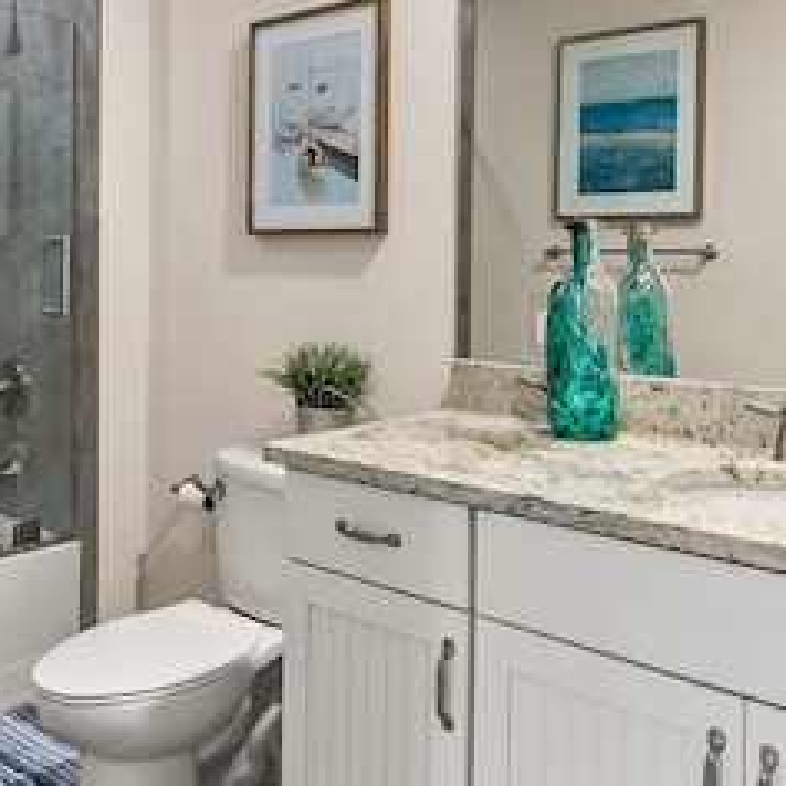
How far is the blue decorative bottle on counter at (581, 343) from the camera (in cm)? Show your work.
Endpoints: (575, 220), (584, 441)
Physical span ≈ 39.5 cm
Span in the image = √((584 - 575)² + (441 - 220)²) = 221 px
Focal length ≈ 1010 px
Distance from the camera = focal length × physical span / span in the image = 1010 × 39.5 / 221 = 180.5 cm
